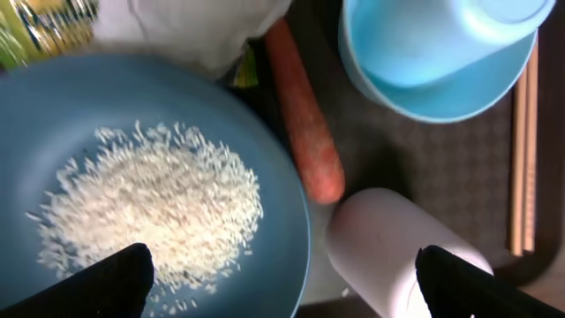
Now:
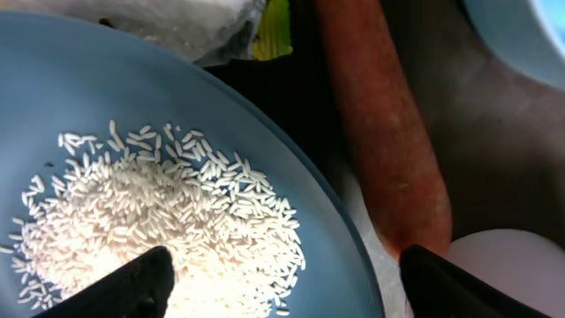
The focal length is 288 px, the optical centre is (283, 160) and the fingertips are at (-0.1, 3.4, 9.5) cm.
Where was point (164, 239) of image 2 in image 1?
[172, 196]
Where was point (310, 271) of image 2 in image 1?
[267, 218]
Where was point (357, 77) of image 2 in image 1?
[291, 97]
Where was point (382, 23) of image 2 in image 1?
[303, 72]
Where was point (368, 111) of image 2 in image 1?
[297, 114]
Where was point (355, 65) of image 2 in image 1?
[290, 92]
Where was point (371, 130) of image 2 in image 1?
[299, 124]
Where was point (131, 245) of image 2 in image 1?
[148, 200]
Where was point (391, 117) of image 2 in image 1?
[309, 118]
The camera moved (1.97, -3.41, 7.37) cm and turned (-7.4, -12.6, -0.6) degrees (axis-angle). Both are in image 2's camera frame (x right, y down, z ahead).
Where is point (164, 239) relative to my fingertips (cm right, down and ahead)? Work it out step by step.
Same point in image 1: (172, 196)
Lens distortion: small
Without the rotation = (172, 196) rotated by (7.4, 12.6, 0.6) degrees = (241, 157)
Disparity in y = 157 - 239 = -82 px
Pixels from centre = 157 - 160 = -3 px
Depth = (focal length · move down - pixels from centre · move ahead) / disparity = (288 · (-3.41) - (-3) · 7.37) / (-82) = (-982.08 - (-22.11)) / (-82) = -959.97 / (-82) = 11.7 cm
Right of the camera = (x - centre x) · depth / focal length = (164 - 283) · 11.7 / 288 = -4.8 cm
Down from the camera = (y - centre y) · depth / focal length = (239 - 160) · 11.7 / 288 = 3.2 cm
From the fingertips = (right, down, depth) - fingertips = (-4.8, 3.2, 11.7) - (-0.1, 3.4, 9.5) = (-4.7, -0.2, 2.2) cm
Between the fingers? no
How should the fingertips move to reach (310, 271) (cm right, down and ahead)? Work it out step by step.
Same point in image 1: (267, 218)
Lens distortion: small
Without the rotation = (267, 218) rotated by (7.4, 12.6, 0.6) degrees = (330, 181)
Disparity in y = 181 - 271 = -90 px
Pixels from centre = 181 - 160 = 21 px
Depth = (focal length · move down - pixels from centre · move ahead) / disparity = (288 · (-3.41) - 21 · 7.37) / (-90) = (-982.08 - 154.77) / (-90) = -1136.85 / (-90) = 12.6 cm
Right of the camera = (x - centre x) · depth / focal length = (310 - 283) · 12.6 / 288 = 1.2 cm
Down from the camera = (y - centre y) · depth / focal length = (271 - 160) · 12.6 / 288 = 4.9 cm
From the fingertips = (right, down, depth) - fingertips = (1.2, 4.9, 12.6) - (-0.1, 3.4, 9.5) = (1.3, 1.5, 3.1) cm
Between the fingers? no
